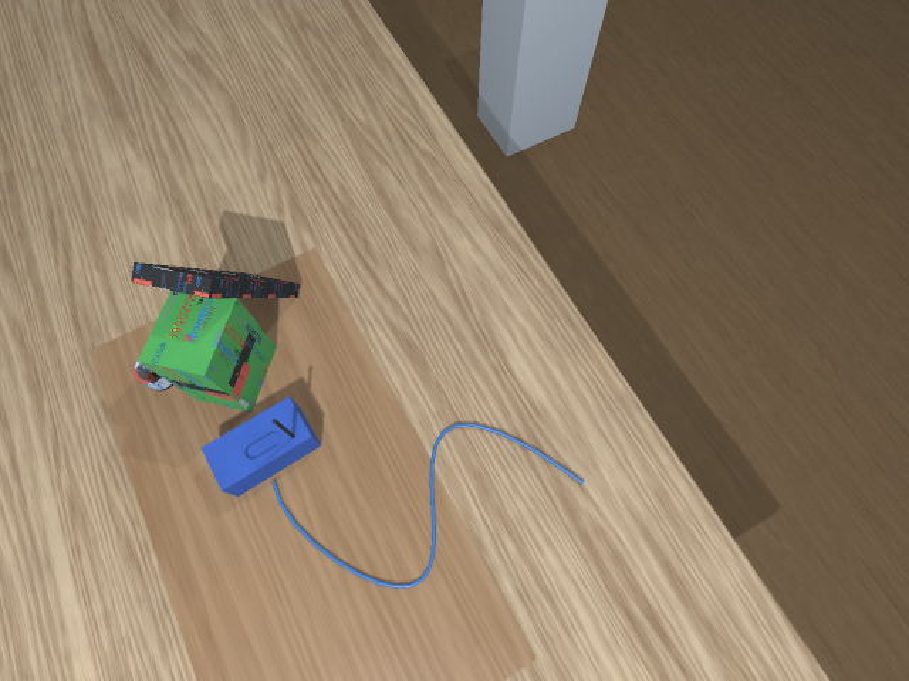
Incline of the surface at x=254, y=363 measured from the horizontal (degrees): 90°
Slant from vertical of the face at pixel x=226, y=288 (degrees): 0°
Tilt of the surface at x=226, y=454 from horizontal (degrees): 0°
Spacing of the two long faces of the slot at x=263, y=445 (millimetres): 17 mm
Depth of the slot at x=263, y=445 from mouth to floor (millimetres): 5 mm
